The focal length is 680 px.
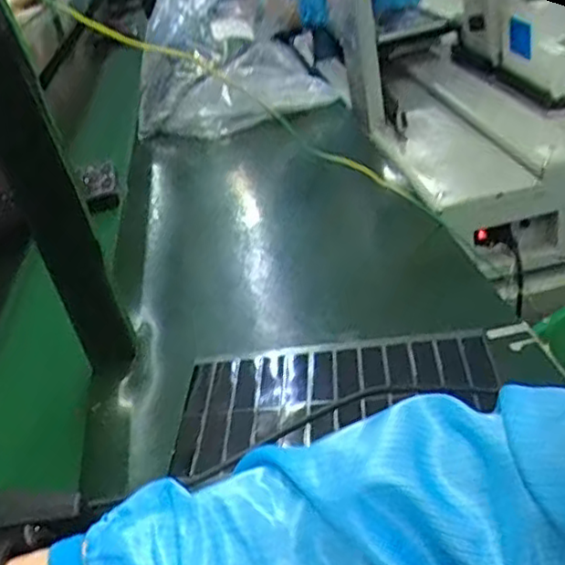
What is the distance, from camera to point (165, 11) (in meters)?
1.227

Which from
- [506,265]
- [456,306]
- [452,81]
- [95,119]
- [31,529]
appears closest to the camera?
[31,529]

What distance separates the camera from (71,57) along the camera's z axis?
195.5cm

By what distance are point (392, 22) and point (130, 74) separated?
0.474 metres

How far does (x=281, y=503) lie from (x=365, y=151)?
0.758 metres

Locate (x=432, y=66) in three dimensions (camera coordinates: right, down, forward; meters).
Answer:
(0.259, -0.374, 1.210)

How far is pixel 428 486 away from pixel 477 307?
77.3 cm

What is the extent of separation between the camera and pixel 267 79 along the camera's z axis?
1052mm

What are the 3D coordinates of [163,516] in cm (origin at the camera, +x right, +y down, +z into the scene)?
(-6.2, 12.2, 34.9)

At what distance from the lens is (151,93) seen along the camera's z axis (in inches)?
44.58

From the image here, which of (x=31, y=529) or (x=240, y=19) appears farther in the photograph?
(x=240, y=19)

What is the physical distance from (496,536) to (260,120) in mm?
824

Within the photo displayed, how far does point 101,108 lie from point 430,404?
1112 mm

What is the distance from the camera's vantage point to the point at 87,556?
342mm

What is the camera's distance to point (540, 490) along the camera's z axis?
273mm

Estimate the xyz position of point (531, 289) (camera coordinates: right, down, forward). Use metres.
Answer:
(0.364, 0.011, 1.006)

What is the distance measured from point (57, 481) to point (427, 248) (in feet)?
1.958

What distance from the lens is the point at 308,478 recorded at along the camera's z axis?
324mm

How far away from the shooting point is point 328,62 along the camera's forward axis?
1399mm

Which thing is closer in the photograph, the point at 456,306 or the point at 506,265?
the point at 506,265

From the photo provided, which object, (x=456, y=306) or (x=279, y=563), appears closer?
(x=279, y=563)

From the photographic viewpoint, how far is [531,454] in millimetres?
282

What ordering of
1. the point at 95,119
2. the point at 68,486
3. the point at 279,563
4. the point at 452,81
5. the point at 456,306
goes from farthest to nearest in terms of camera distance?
the point at 95,119
the point at 452,81
the point at 456,306
the point at 68,486
the point at 279,563
